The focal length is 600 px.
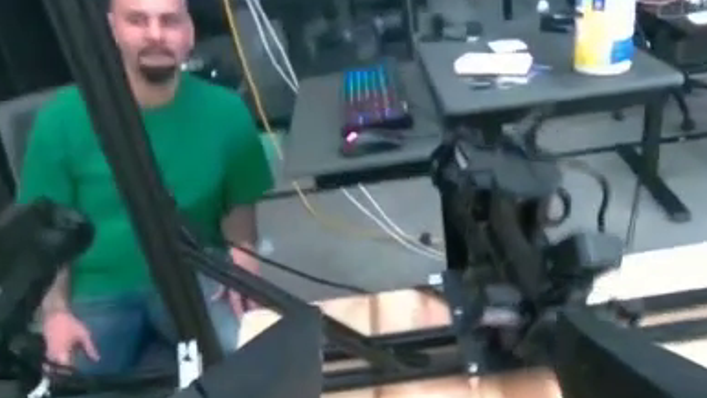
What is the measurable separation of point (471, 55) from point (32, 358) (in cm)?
96.5

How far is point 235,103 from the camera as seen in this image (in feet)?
4.886

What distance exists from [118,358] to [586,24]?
3.951 ft

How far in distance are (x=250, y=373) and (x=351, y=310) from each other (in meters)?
0.785

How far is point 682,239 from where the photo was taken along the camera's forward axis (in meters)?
2.249

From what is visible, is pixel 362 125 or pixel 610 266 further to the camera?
pixel 362 125

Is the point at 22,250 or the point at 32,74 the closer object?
the point at 22,250

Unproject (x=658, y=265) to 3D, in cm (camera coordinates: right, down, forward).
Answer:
(43.6, 9.4, 81.9)

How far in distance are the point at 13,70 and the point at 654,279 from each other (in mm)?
2458

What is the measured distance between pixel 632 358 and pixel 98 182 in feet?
4.545

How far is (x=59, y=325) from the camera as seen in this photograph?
4.276 ft

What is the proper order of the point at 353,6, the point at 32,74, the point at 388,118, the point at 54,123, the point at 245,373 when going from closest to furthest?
the point at 245,373 < the point at 388,118 < the point at 54,123 < the point at 32,74 < the point at 353,6

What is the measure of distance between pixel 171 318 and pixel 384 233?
196.1cm

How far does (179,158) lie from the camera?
1.391 metres

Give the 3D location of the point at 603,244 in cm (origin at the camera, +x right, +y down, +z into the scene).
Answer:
(21.9, 4.0, 50.5)

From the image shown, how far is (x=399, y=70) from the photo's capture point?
152.6 cm

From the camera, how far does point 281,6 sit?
3.370m

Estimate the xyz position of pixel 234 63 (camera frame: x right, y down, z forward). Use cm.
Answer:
(-65.1, -74.6, 336.5)

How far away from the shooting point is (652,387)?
7.0 centimetres

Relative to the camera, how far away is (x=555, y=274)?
533 mm

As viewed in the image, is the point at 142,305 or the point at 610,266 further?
the point at 142,305

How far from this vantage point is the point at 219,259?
0.640 m

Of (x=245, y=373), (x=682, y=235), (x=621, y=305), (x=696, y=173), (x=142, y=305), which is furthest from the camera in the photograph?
(x=696, y=173)
